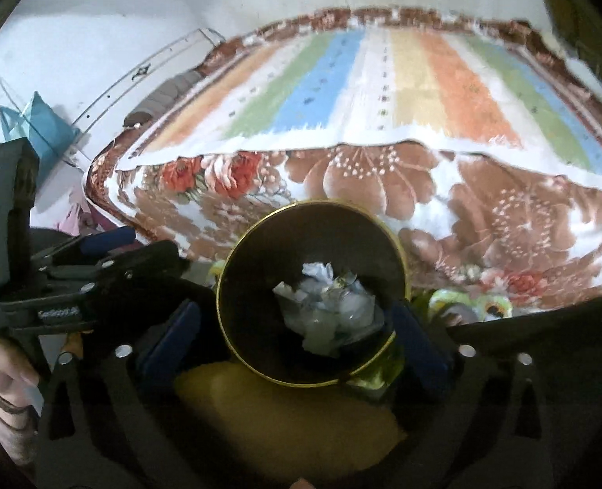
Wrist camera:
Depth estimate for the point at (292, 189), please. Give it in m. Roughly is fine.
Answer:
0.33 m
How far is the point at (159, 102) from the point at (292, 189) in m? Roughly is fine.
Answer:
0.88 m
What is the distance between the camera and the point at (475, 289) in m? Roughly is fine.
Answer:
0.33 m
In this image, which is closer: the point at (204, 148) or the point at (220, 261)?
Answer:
the point at (204, 148)
